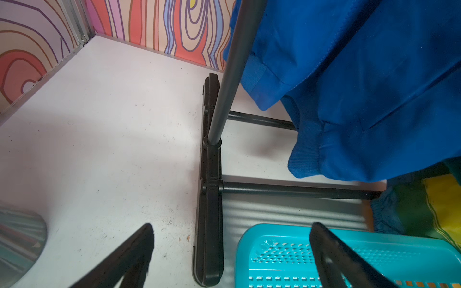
The side-to-side move that centers the gripper on the blue jacket is 12.8 cm to the right.
Right now, the teal basket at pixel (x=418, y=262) is 34.1 cm from the gripper tips.
In the wrist camera image, pointing straight at the blue jacket requires the gripper to move up.
